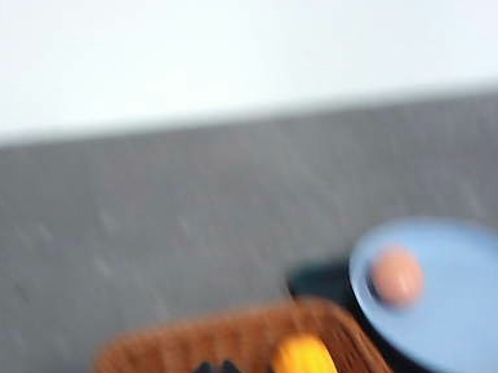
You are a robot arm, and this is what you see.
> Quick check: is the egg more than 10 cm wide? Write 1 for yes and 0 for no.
0
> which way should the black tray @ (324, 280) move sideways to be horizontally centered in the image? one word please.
left
